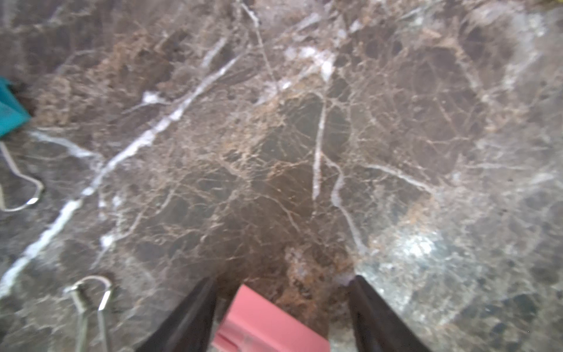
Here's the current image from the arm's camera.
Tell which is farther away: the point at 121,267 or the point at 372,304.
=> point at 121,267
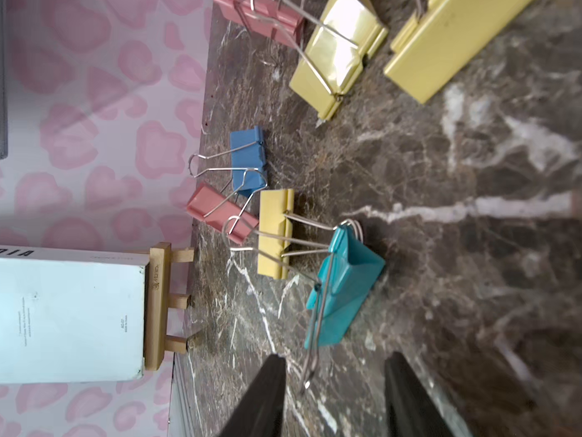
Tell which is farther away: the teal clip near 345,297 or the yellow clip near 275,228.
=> yellow clip
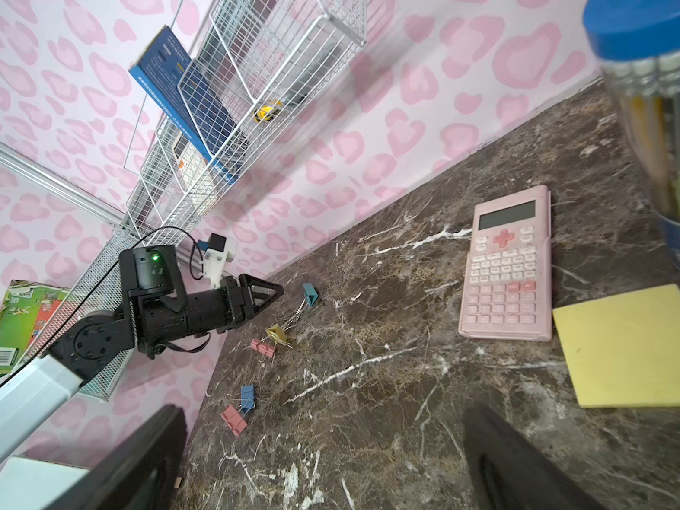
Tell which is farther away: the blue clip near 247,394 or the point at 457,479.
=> blue clip near 247,394
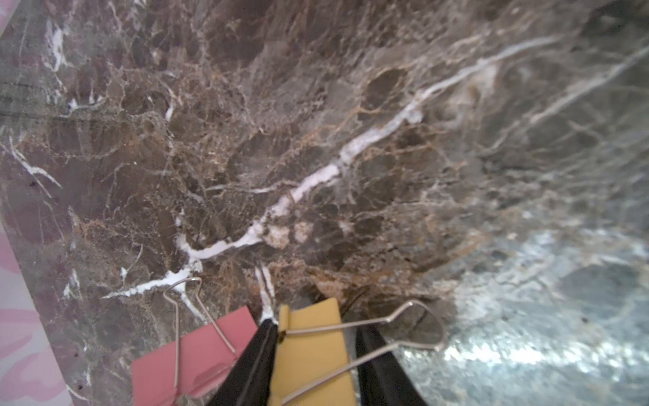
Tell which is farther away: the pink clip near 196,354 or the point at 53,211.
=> point at 53,211
